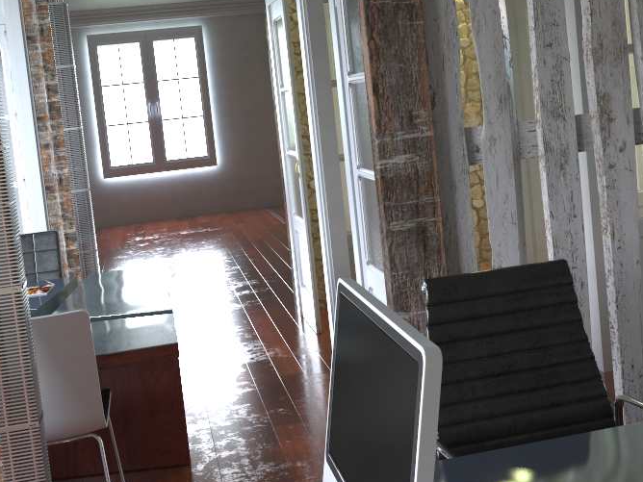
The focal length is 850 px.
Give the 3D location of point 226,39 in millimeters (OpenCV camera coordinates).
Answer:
(-1349, -2856, 11893)

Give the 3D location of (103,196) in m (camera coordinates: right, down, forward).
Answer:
(-3.05, -0.62, 11.87)

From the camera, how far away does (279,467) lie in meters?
3.70

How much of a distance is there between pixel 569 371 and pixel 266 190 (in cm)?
1017

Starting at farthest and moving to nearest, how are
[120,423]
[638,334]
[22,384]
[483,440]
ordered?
[120,423] → [638,334] → [22,384] → [483,440]

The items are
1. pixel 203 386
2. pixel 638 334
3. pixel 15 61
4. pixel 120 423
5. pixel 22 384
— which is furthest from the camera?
pixel 15 61

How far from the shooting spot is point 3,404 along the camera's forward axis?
8.05ft

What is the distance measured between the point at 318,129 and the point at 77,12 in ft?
25.3

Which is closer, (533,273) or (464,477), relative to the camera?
(464,477)

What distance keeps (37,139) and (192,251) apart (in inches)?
156

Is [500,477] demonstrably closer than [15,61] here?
Yes

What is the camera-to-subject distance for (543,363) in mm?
2328

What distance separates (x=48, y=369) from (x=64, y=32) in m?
3.03

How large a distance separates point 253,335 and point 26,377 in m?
3.31

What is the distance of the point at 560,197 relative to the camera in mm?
2689

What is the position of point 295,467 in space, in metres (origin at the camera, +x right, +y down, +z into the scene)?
(-0.11, 0.94, 3.69)

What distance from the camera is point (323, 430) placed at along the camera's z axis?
4.04m

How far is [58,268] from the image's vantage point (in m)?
4.91

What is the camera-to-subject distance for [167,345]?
130 inches

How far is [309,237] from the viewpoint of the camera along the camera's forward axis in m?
5.52

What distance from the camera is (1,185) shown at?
237cm

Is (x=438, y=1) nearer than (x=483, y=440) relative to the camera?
No

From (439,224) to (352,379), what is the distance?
1.23 m
